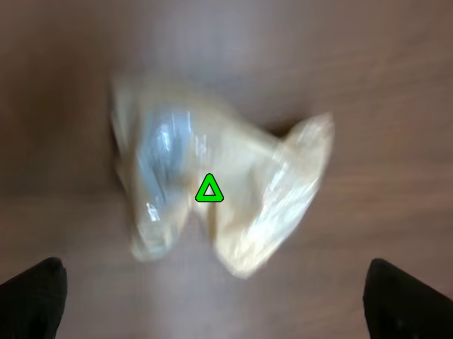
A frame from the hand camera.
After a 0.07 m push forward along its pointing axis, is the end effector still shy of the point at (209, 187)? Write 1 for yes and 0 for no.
1
